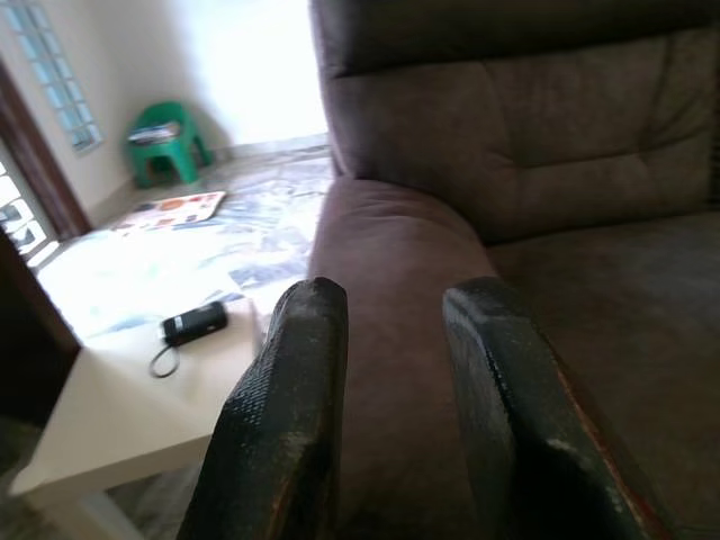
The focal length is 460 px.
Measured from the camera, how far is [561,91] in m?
0.804

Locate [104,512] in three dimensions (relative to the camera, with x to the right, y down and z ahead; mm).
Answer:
(-426, 408, 745)

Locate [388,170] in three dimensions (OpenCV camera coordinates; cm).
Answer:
(4.8, -17.3, 82.5)

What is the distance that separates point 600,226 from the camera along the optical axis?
2.762ft

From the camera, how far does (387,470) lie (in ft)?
1.121

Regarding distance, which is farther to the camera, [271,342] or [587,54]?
[587,54]

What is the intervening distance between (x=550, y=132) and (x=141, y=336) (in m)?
0.875

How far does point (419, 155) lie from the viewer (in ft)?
2.647

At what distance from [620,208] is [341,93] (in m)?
0.554

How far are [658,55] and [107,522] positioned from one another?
125.4 centimetres

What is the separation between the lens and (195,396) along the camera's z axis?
0.740 metres

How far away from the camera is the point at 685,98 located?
32.36 inches

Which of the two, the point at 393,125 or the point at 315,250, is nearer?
the point at 315,250

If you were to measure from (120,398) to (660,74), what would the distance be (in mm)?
1108

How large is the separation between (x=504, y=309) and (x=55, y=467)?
81.2 centimetres

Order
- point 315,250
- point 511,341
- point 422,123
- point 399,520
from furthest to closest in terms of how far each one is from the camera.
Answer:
point 422,123 → point 315,250 → point 399,520 → point 511,341

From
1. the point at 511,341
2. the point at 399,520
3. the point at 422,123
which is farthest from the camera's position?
the point at 422,123

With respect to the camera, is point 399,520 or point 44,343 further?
point 44,343

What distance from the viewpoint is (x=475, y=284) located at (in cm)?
9.1

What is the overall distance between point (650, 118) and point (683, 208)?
0.593 ft

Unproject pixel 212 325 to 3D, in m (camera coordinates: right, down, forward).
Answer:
(-0.292, 0.116, 0.882)

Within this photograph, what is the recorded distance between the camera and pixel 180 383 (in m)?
0.773

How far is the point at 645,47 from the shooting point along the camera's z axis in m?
0.813
